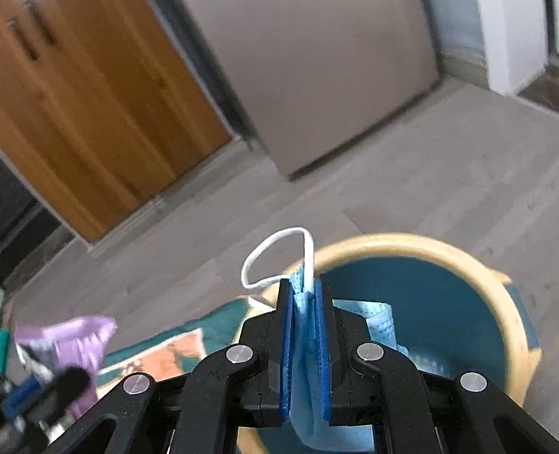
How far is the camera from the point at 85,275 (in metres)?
1.05

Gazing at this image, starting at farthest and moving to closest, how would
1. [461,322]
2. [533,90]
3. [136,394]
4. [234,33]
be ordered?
1. [533,90]
2. [234,33]
3. [461,322]
4. [136,394]

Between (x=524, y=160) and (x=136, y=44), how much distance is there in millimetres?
973

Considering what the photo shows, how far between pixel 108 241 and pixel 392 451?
43.80 inches

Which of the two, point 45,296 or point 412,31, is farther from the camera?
point 45,296

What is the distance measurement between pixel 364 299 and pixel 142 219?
84.2 centimetres

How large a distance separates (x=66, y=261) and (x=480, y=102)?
62.63 inches

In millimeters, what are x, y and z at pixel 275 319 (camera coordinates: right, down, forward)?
(-1, 28, 99)

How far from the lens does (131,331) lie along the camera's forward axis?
77.0 centimetres

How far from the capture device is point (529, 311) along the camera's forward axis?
0.41 meters

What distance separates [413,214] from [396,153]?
20.1cm

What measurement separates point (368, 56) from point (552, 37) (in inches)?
27.48

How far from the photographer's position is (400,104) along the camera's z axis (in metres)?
0.82

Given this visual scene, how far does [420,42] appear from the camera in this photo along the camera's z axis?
73.7 cm

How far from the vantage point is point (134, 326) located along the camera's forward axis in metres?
0.78

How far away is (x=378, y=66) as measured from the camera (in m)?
0.73

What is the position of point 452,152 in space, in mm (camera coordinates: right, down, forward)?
(398, -170, 684)

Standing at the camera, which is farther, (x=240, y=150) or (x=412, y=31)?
(x=240, y=150)

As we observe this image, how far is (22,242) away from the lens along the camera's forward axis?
133.9cm

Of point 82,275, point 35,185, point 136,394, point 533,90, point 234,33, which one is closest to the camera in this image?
point 136,394

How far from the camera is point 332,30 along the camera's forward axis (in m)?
0.64

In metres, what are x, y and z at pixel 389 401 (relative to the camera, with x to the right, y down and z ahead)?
(0.022, 0.037, 0.061)

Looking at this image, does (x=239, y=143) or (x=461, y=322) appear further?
(x=239, y=143)
